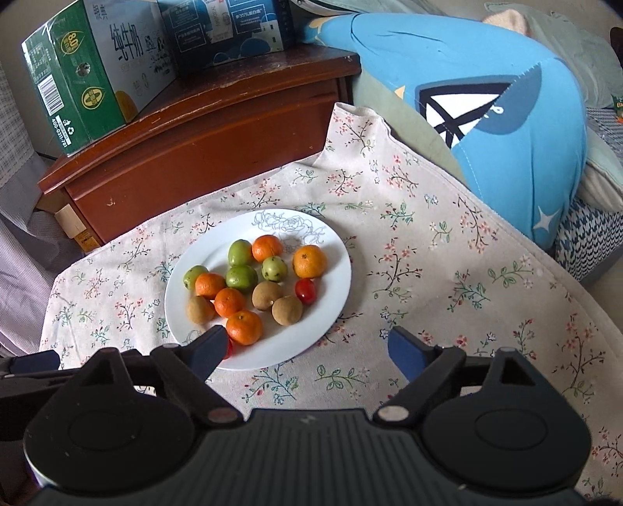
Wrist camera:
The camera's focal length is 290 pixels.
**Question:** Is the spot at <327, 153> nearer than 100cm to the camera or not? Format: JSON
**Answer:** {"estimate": true}

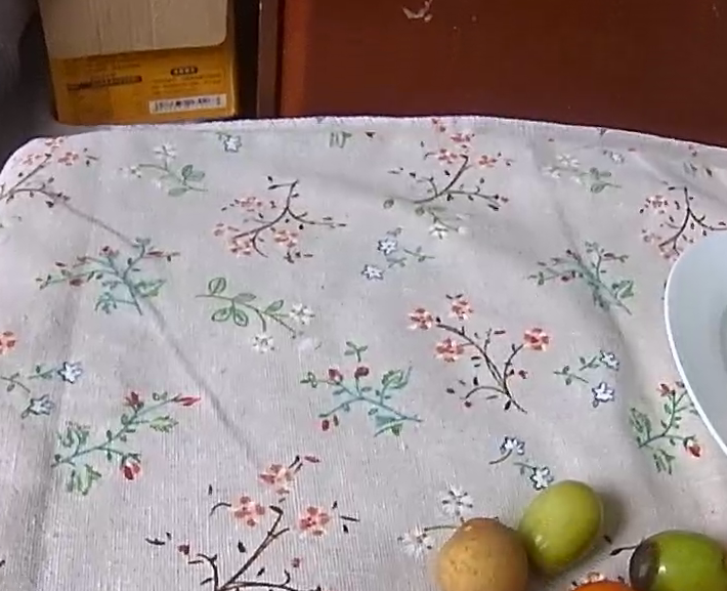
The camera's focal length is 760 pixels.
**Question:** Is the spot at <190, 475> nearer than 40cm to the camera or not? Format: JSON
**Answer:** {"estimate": true}

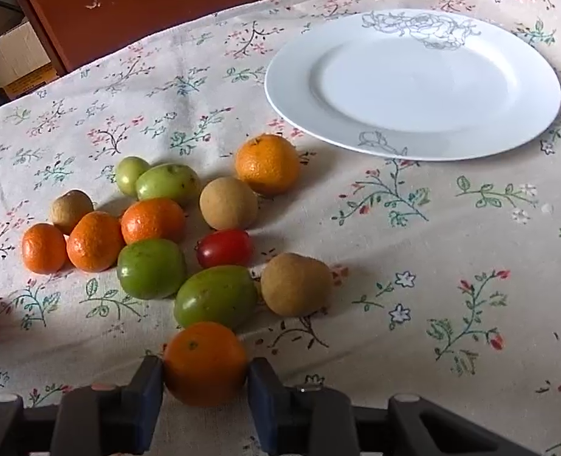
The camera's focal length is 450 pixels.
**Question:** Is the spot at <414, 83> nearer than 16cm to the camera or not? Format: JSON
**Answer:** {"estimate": false}

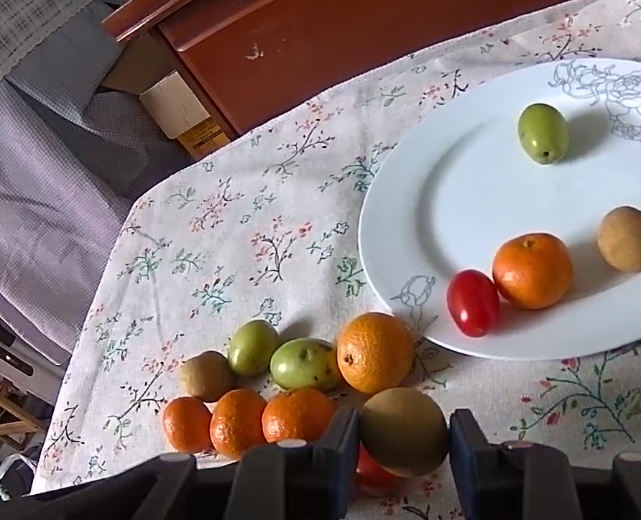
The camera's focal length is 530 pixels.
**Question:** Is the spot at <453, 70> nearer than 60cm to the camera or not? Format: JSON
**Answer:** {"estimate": true}

